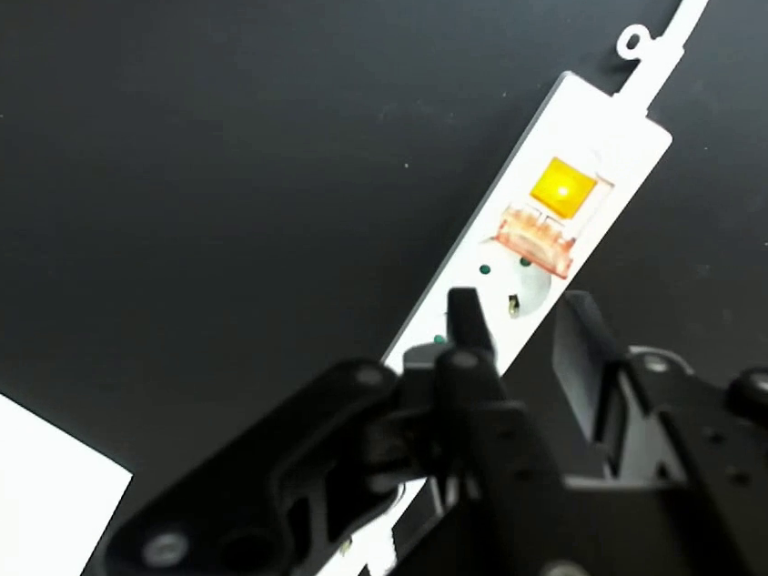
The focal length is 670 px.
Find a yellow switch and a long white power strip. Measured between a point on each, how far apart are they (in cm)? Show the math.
Yellow switch: pixel (565, 186), depth ≈ 28.0 cm
Long white power strip: pixel (590, 150), depth ≈ 27.4 cm
Offset in the image plane ≈ 1.7 cm
Depth offset = 28.0 - 27.4 = 0.6 cm
Total distance = √(offset in the image plane² + depth offset²) = √(1.7² + 0.6²) = 1.8 cm
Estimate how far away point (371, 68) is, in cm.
31.5
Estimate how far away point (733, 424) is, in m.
0.10
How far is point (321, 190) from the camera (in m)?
0.34
